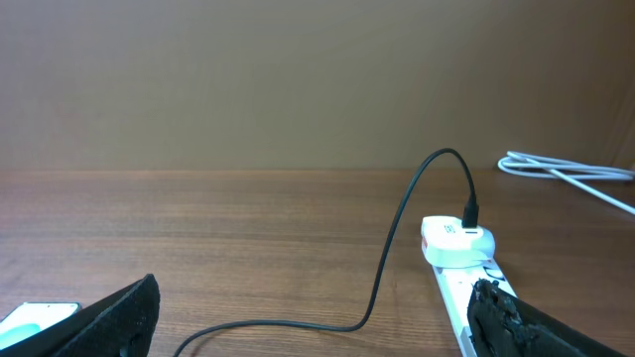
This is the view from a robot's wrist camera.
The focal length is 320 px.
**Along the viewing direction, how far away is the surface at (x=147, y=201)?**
approx. 53.5 centimeters

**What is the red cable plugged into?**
The plugged-in cable is black; it's in a white block.

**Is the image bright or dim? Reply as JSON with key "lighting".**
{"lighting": "dim"}

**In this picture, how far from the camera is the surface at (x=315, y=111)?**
approx. 58.9 centimeters

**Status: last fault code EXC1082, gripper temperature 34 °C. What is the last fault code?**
The last fault code is EXC1082.

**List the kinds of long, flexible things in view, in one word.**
Cables

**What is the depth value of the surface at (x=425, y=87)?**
approx. 55.7 centimeters

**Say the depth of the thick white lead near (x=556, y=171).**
approx. 55.8 centimeters

